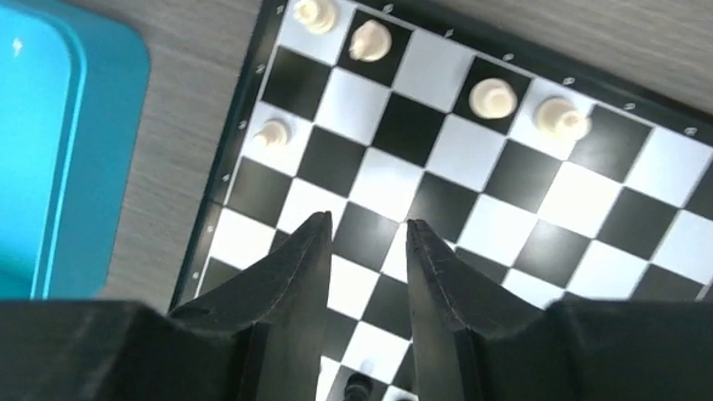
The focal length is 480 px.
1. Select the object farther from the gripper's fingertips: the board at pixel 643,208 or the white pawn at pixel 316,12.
The board
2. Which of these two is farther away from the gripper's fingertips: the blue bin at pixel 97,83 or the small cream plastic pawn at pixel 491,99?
The blue bin
